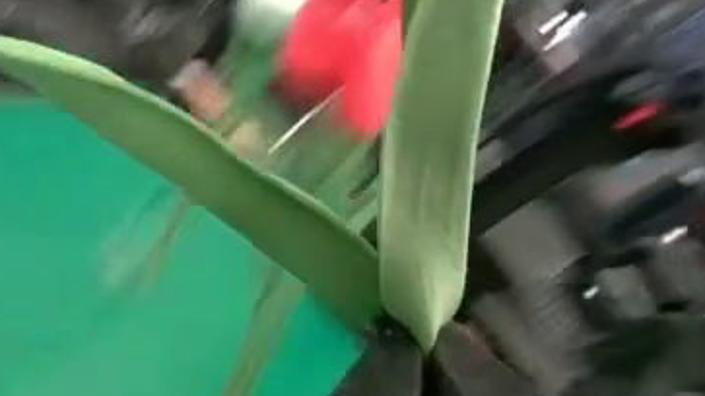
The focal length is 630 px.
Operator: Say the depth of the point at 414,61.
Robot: 0.106 meters.
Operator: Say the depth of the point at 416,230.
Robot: 0.106 meters.
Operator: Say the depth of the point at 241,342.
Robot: 0.553 meters.
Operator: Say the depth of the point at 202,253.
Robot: 0.602 meters.
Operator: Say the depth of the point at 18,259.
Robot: 0.438 meters.
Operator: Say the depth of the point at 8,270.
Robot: 0.425 meters.
